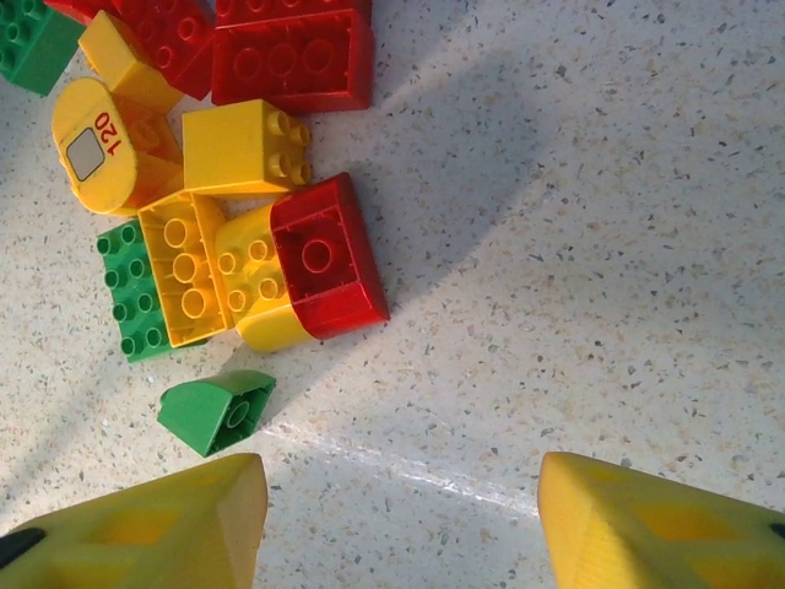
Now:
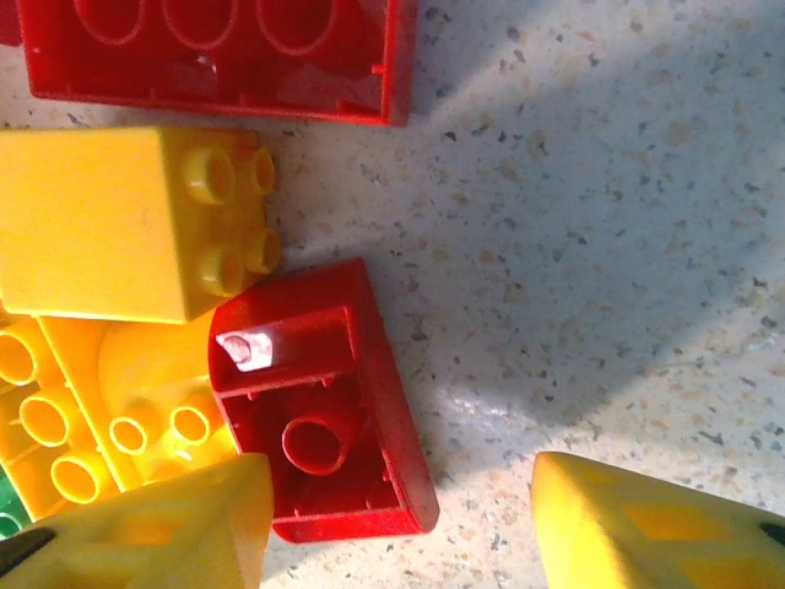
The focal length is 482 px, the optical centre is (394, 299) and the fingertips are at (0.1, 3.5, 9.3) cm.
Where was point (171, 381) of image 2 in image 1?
[251, 235]
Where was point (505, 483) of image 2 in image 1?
[429, 305]
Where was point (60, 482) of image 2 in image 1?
[185, 306]
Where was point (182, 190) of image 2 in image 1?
[267, 126]
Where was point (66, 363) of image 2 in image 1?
[202, 229]
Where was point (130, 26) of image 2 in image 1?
[254, 71]
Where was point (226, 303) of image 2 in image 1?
[282, 196]
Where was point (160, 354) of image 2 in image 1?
[247, 224]
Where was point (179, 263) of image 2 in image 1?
[262, 156]
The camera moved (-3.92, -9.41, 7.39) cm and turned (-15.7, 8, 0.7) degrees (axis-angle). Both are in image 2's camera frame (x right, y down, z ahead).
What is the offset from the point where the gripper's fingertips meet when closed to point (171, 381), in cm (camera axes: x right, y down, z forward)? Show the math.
Same point in image 1: (251, 235)
Lens distortion: small
Corrected for the turn = (251, 235) rotated by (15.7, -8, -0.7) degrees = (157, 86)
Parallax in y = 86 - 381 = -295 px
Pixels from centre = 86 - 299 = -213 px
Depth = (focal length * move down - pixels from centre * move ahead) / parallax = (482 * (-9.41) - (-213) * 7.39) / (-295) = (-4535.62 - (-1574.07)) / (-295) = -2961.55 / (-295) = 10.0 cm
Right of the camera = (x - centre x) * depth / focal length = (171 - 394) * 10.0 / 482 = -4.6 cm
Down from the camera = (y - centre y) * depth / focal length = (381 - 299) * 10.0 / 482 = 1.7 cm
Offset = (right, down, depth) - fingertips = (-4.6, 1.7, 10.0) - (0.1, 3.5, 9.3) = (-4.7, -1.8, 0.7) cm
Between the fingers? maybe
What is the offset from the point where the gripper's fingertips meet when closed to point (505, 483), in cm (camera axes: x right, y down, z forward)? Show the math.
Same point in image 1: (429, 305)
Lens distortion: small
Corrected for the turn = (429, 305) rotated by (15.7, -8, -0.7) degrees = (360, 170)
Parallax in y = 170 - 483 = -313 px
Pixels from centre = 170 - 299 = -129 px
Depth = (focal length * move down - pixels from centre * move ahead) / parallax = (482 * (-9.41) - (-129) * 7.39) / (-313) = (-4535.62 - (-953.31)) / (-313) = -3582.31 / (-313) = 11.4 cm
Right of the camera = (x - centre x) * depth / focal length = (505 - 394) * 11.4 / 482 = 2.6 cm
Down from the camera = (y - centre y) * depth / focal length = (483 - 299) * 11.4 / 482 = 4.4 cm
Offset = (right, down, depth) - fingertips = (2.6, 4.4, 11.4) - (0.1, 3.5, 9.3) = (2.5, 0.9, 2.1) cm
Between the fingers? no
